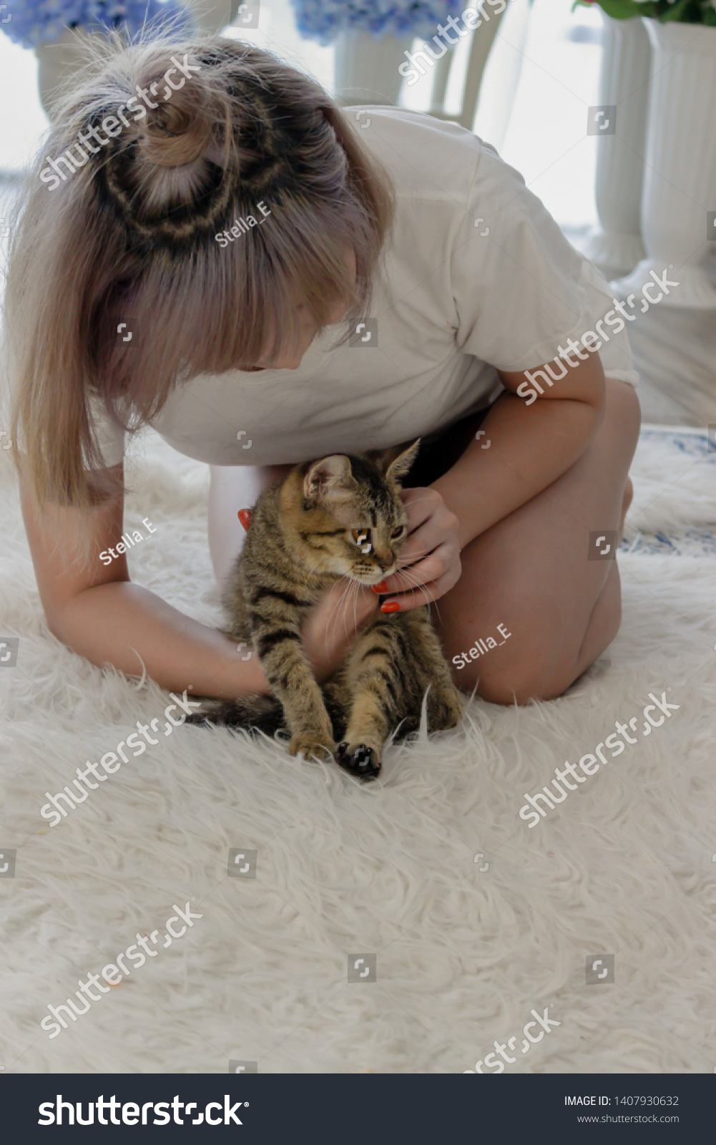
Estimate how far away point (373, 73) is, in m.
2.430
